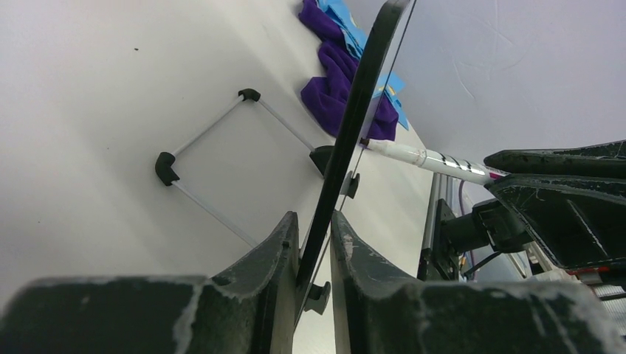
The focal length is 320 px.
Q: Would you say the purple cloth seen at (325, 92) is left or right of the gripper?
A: The purple cloth seen at (325, 92)? right.
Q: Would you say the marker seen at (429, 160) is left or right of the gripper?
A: The marker seen at (429, 160)? right.
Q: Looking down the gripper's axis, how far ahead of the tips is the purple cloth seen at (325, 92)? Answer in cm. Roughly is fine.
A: Close to 30 cm.
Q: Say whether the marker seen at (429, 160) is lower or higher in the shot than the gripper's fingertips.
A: In the shot, the marker seen at (429, 160) appears higher than the gripper's fingertips.
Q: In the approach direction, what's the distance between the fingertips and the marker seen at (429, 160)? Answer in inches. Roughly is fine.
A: 1 in along the approach axis.
